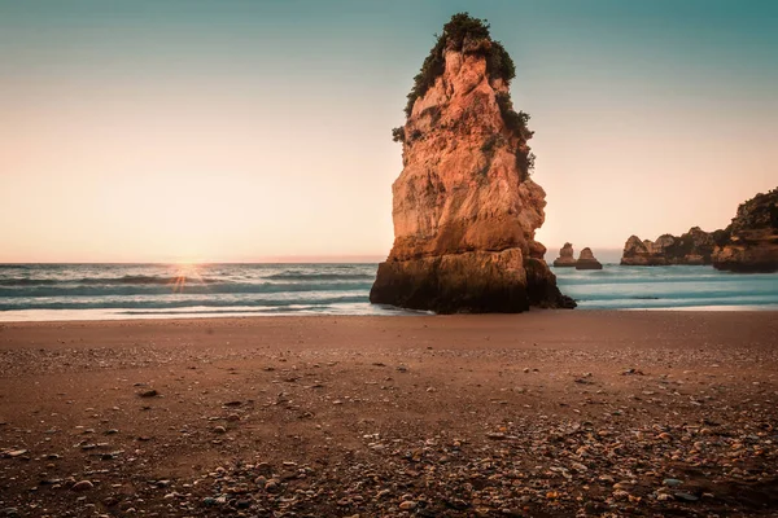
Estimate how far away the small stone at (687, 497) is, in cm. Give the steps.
Edges: (673, 495), (698, 498)
Physical size ~ 21.8 cm
Size in the image = sqrt((698 - 673)**2 + (498 - 495)**2) = 25 px
Focal length ~ 490 px
Depth = focal length * physical size / size in the image = 490 * 21.8 / 25 = 427.3 cm
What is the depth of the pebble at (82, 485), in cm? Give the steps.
Edges: (72, 487), (93, 484)
Physical size ~ 19.0 cm
Size in the image = sqrt((93 - 72)**2 + (487 - 484)**2) = 21 px
Depth = focal length * physical size / size in the image = 490 * 19.0 / 21 = 443.3 cm
